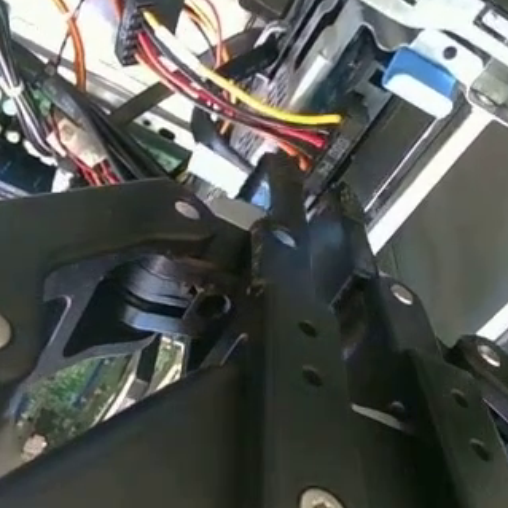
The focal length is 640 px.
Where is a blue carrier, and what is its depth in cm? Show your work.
Location: (422, 77)
Edge pixels: (389, 63), (455, 101)
Size in pixels = √((455 - 389)² + (101 - 63)²) = 76 px
Actual size ≈ 1.7 cm
Distance from the camera = focal length · actual size / size in pixels = 640 · 1.7 / 76 = 14.3 cm
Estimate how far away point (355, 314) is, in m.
0.120
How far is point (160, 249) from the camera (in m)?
0.105
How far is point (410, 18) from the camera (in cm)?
12.7
